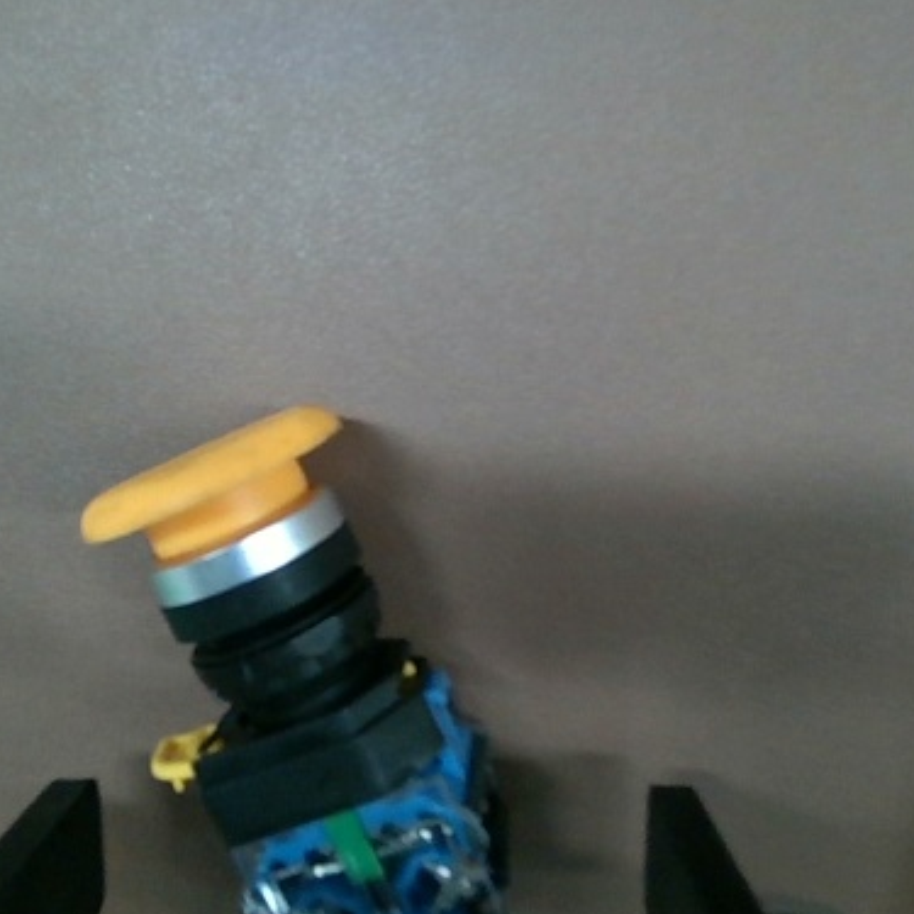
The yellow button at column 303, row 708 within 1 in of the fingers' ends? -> No.
